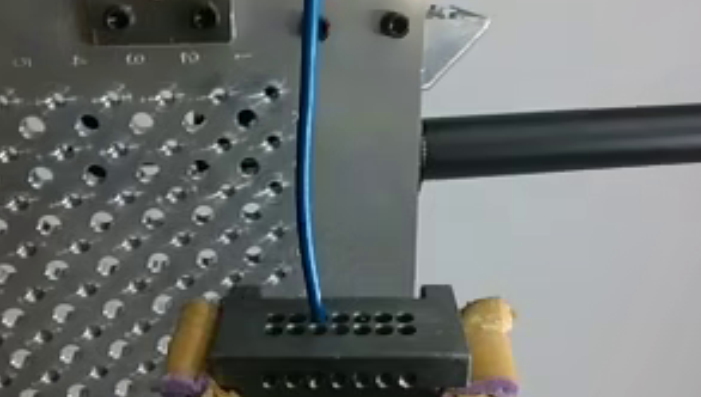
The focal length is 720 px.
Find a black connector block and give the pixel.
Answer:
[338,338]

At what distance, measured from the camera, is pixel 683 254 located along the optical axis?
0.381m

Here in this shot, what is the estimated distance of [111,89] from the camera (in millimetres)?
272

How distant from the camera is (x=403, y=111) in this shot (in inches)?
11.65

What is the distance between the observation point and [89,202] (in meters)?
0.284

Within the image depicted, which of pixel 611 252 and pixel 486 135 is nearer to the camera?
pixel 486 135

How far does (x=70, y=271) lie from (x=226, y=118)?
9.0cm

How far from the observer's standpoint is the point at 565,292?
14.67 inches

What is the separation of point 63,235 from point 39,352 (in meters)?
0.055

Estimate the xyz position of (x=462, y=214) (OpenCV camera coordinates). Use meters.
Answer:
(0.054, 0.007, 0.344)

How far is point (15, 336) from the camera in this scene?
0.297 m

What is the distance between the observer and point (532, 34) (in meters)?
0.335

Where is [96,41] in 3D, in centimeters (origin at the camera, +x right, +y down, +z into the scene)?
(-9.2, -5.7, 26.2)

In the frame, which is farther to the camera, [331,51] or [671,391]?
[671,391]

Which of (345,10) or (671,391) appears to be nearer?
(345,10)

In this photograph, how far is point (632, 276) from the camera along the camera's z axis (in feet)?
1.245

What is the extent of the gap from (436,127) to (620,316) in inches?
5.94

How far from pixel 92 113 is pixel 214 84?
0.155 ft
